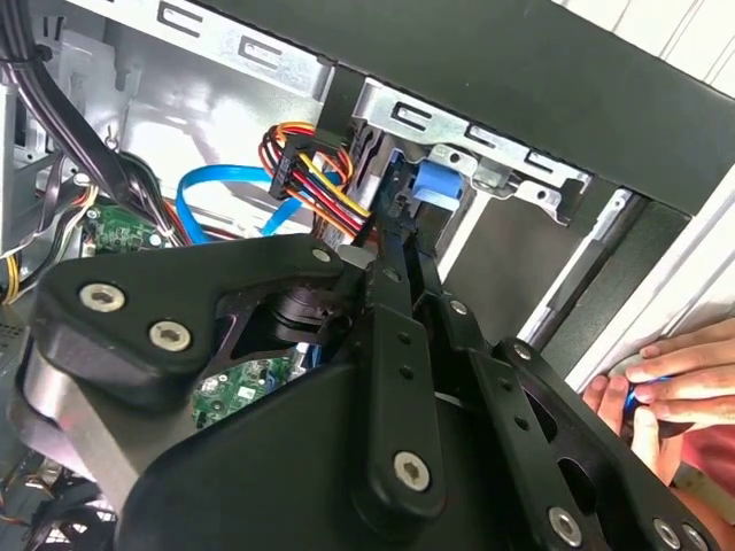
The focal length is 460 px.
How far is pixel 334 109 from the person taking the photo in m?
0.137

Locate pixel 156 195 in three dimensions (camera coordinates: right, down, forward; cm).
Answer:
(-11.2, -4.2, 24.3)

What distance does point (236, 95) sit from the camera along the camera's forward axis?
29.1 centimetres

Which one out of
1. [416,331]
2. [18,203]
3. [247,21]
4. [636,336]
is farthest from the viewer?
[636,336]

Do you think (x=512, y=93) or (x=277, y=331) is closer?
(x=277, y=331)

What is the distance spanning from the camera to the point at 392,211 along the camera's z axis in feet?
0.550

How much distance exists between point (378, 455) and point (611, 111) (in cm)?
12.9

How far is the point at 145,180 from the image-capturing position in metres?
0.241

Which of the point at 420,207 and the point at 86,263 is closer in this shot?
the point at 86,263

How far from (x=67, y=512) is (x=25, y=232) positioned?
243 mm

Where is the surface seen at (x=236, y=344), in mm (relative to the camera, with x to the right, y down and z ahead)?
(-29, 16, 104)

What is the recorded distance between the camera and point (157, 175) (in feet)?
1.026

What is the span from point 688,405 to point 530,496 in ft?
1.293

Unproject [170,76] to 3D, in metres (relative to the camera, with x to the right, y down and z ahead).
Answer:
(-0.121, -0.123, 0.282)

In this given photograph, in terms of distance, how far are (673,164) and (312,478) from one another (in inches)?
5.92

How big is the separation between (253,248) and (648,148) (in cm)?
12.8

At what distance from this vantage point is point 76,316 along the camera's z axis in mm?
64

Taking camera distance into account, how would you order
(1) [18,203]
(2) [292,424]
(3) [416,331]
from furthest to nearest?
(1) [18,203]
(3) [416,331]
(2) [292,424]

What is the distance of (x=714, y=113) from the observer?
140 millimetres

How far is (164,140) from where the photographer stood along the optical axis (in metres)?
0.302

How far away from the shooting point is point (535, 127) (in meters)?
0.139

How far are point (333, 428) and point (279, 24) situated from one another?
0.349 feet

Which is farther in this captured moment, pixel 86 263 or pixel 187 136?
pixel 187 136
